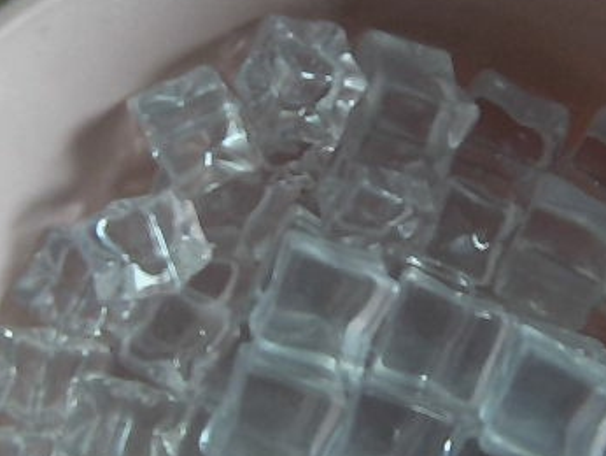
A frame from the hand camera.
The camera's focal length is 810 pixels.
The distance from the camera to the spot at (338, 227) is 17 cm.
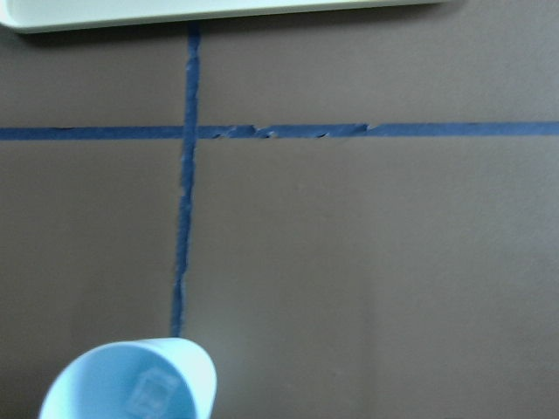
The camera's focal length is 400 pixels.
The distance from the camera to the spot at (301, 17) is 31 cm.
